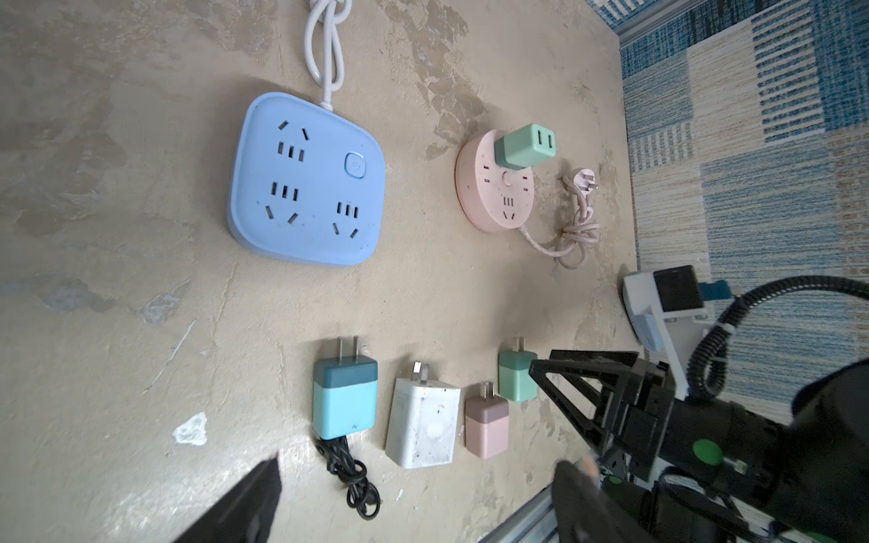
Measured against the claw, the teal plug located at [517, 387] lies right.
Measured against the claw, the mint green plug located at [526, 145] lies right.
In the eye-in-hand camera, the up/down gap between the gripper's aim and the mint green plug located at [526, 145] is five centimetres up.
The forward distance from the fingertips along the gripper's axis to the teal plug located at [517, 387] is seventeen centimetres.
The forward offset of the mint green plug located at [526, 145] from the gripper's fingertips along the gripper's pointing direction is twenty-six centimetres.
